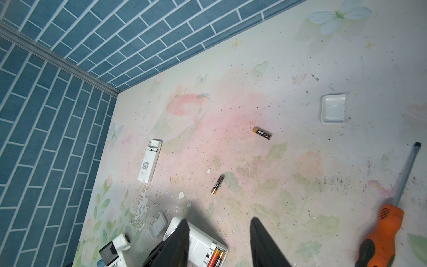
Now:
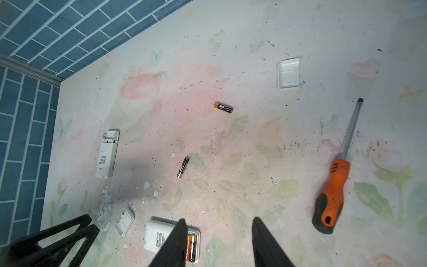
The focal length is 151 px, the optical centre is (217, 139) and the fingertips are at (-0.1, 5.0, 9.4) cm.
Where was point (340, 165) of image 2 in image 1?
[391, 211]
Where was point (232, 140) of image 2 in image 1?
[268, 166]
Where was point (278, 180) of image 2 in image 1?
[316, 214]
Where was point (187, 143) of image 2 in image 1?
[223, 162]
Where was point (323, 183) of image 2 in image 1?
[369, 227]
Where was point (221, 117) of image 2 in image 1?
[259, 142]
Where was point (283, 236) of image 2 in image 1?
out of view
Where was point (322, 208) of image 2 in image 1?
[368, 256]
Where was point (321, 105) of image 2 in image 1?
[369, 144]
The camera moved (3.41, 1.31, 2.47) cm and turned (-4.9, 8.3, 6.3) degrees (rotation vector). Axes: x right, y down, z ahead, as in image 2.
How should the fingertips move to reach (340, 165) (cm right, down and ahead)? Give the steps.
Same point in image 1: (391, 211)
Lens distortion: small
Without the rotation = (391, 211) rotated by (4.9, -8.3, -6.3) degrees = (348, 172)
Parallax in x = 348 - 340 = 8 px, too small to triangulate
Depth ≈ 22.0 cm
Right of the camera ≈ 17.9 cm
Down from the camera ≈ 3.5 cm
Offset = (right, down, depth) - fingertips = (17.9, 3.5, 22.0) - (-0.1, 5.0, 9.4) = (18.0, -1.5, 12.6) cm
Would the fingertips close on that exact spot? no
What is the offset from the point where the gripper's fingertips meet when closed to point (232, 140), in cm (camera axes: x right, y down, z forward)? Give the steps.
Same point in image 1: (268, 166)
Lens distortion: small
Without the rotation = (268, 166) rotated by (4.9, -8.3, -6.3) degrees = (246, 148)
Parallax in x = 246 - 232 = 14 px
Pixels from centre = 246 - 217 = 29 px
Depth = (focal length · move right - pixels from centre · move ahead) / parallax = (151 · 3.41 - 29 · 2.47) / 14 = (514.91 - 71.63) / 14 = 443.28 / 14 = 31.7 cm
Right of the camera = (x - centre x) · depth / focal length = (232 - 217) · 31.7 / 151 = 3.1 cm
Down from the camera = (y - centre y) · depth / focal length = (140 - 139) · 31.7 / 151 = 0.2 cm
Offset = (right, down, depth) - fingertips = (3.1, 0.2, 31.7) - (-0.1, 5.0, 9.4) = (3.2, -4.8, 22.3) cm
Would the fingertips close on that exact spot? no
